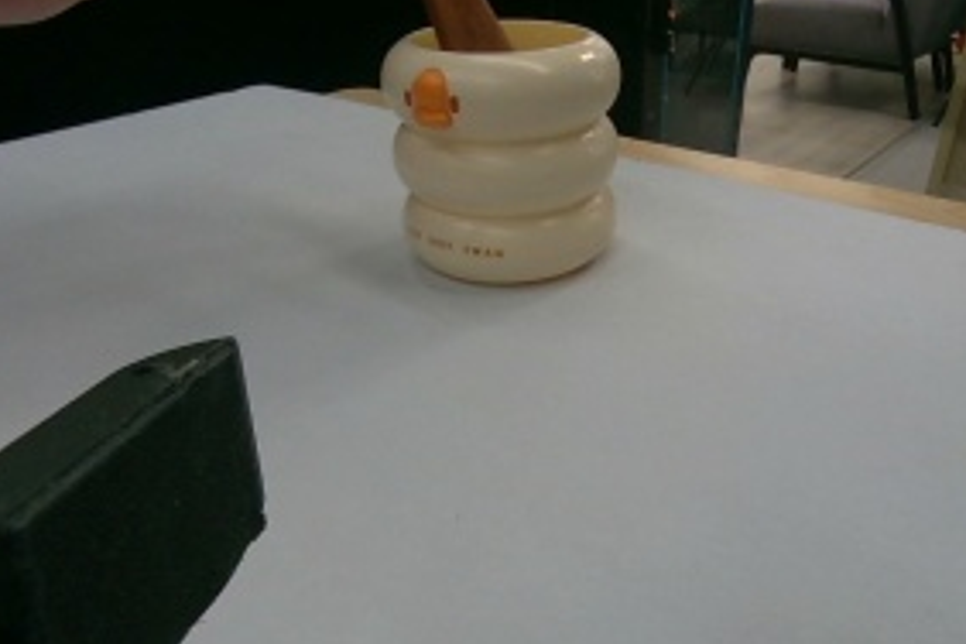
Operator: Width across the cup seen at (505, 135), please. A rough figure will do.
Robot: Around 4 inches
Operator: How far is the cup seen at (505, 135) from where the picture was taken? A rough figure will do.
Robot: Around 12 inches
